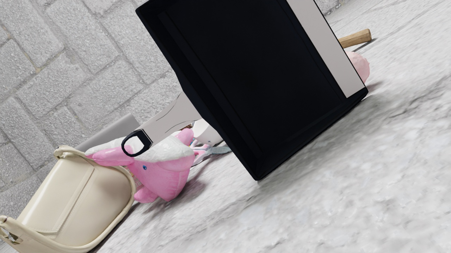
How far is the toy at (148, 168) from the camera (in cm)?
58.0
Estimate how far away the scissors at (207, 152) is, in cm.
65.4
